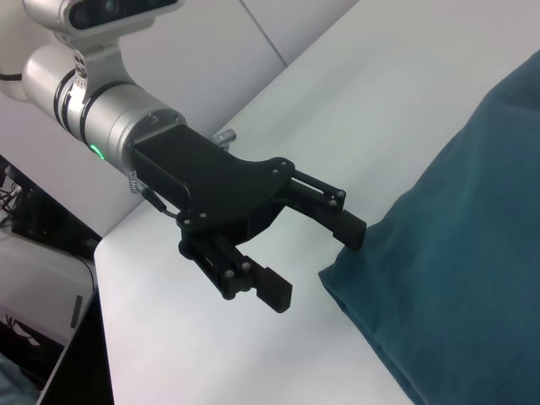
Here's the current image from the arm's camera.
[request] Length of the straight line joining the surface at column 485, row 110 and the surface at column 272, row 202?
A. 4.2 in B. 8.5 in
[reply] B. 8.5 in
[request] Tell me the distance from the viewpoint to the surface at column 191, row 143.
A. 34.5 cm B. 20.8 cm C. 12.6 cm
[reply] A. 34.5 cm
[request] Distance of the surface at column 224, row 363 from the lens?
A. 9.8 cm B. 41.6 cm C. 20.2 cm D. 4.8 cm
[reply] B. 41.6 cm
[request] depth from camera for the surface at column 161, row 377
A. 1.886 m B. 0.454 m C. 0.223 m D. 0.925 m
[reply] B. 0.454 m
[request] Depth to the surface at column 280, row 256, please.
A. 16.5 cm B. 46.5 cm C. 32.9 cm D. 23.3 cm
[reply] B. 46.5 cm
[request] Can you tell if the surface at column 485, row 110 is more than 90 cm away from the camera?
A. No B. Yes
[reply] A. No
